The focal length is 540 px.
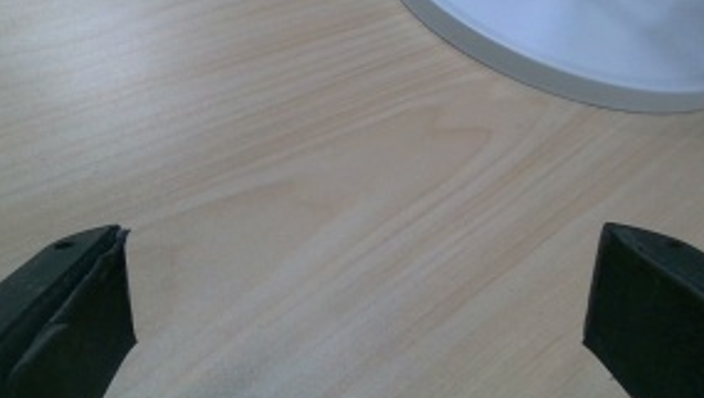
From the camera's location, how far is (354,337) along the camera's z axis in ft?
0.51

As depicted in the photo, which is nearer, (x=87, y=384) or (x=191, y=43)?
(x=87, y=384)

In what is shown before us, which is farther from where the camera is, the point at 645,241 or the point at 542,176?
the point at 542,176

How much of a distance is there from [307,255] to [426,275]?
0.127 feet

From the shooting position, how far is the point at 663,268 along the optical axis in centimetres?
7.8

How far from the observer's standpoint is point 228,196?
0.582 feet

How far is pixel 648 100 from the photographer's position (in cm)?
25.2

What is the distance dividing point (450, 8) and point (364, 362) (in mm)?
179

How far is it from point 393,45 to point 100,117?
5.27 inches

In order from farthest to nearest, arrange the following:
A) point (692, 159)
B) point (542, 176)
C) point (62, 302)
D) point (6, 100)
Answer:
point (692, 159)
point (542, 176)
point (6, 100)
point (62, 302)

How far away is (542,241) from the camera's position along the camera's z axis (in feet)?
0.64

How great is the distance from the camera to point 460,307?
0.17 m

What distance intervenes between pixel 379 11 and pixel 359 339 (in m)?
0.17

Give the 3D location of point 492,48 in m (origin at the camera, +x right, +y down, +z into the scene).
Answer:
(0.063, -0.068, 0.251)

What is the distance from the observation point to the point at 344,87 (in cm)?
22.5

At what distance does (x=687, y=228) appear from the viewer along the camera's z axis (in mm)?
213

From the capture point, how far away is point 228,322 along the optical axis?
0.489 feet

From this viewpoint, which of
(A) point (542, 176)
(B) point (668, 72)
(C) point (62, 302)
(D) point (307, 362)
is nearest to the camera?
(C) point (62, 302)

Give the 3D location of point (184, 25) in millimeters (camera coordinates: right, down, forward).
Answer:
(-74, -76, 231)

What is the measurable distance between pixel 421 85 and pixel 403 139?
0.121 ft

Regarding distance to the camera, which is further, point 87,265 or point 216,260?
point 216,260

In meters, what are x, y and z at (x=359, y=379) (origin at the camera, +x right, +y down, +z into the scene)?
(0.002, 0.050, 0.147)

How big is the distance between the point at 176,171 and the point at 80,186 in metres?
0.03
